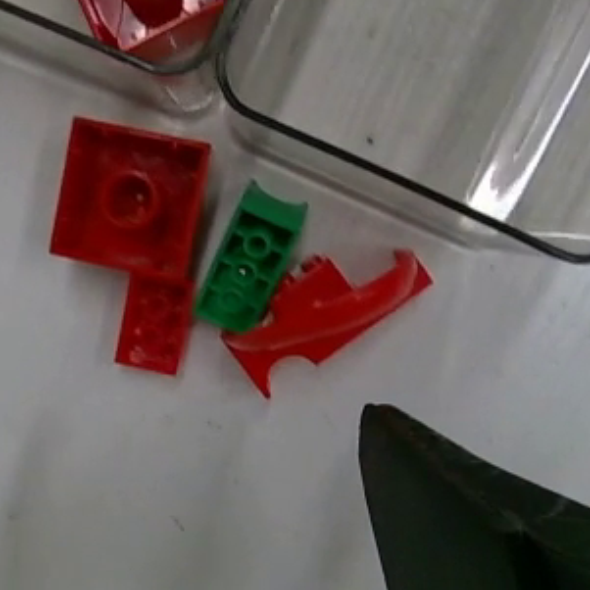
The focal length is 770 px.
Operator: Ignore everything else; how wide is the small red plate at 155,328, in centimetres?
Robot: 1.7
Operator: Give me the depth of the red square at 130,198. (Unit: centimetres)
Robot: 17.5
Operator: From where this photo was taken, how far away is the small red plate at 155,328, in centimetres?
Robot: 18.9
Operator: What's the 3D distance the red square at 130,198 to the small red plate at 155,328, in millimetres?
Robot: 33
